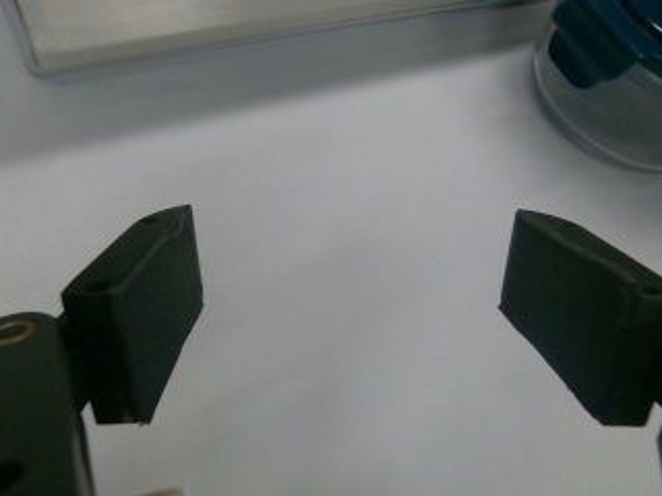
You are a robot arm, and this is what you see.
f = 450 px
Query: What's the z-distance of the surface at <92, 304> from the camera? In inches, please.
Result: 2.8 inches
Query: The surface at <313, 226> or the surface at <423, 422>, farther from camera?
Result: the surface at <313, 226>
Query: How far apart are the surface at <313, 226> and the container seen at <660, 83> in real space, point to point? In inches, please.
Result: 6.7 inches
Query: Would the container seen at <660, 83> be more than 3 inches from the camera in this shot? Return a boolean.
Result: true
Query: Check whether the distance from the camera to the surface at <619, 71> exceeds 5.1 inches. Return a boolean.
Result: true
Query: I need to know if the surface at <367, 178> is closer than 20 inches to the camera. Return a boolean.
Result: true
